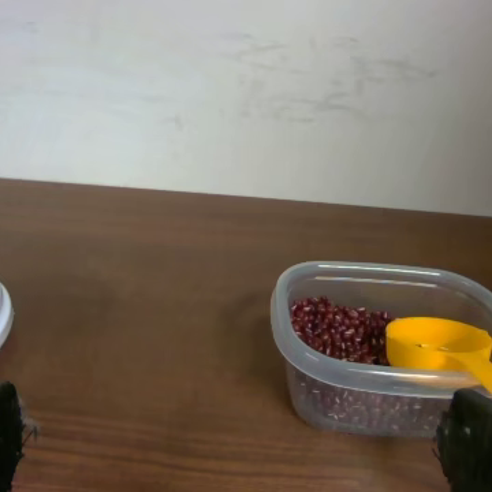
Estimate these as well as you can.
Measured from the fingertips, the yellow scoop located at (414, 349) is 21.5 centimetres away.
